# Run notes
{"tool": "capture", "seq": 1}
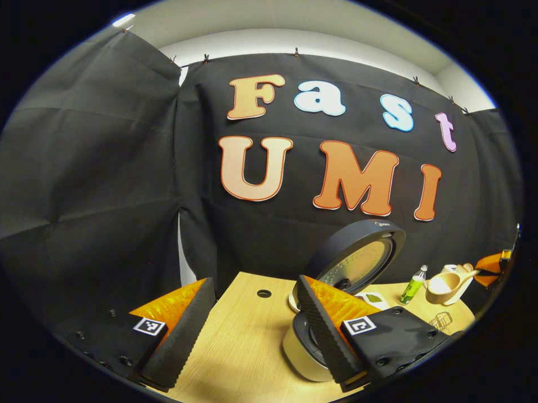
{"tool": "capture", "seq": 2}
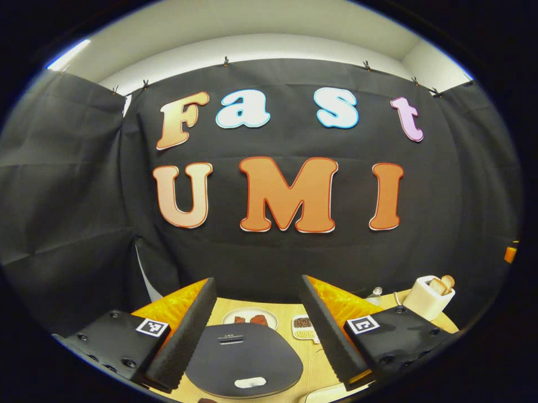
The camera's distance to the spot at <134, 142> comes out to 0.756 m.
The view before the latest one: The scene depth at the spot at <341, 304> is 0.094 m.
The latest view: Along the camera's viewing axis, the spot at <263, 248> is 0.667 m out.
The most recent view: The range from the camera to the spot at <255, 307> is 0.617 m.
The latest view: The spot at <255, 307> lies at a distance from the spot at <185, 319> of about 0.684 m.
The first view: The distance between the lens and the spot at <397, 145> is 0.598 m.
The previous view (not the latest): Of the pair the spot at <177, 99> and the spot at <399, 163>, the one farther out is the spot at <177, 99>.
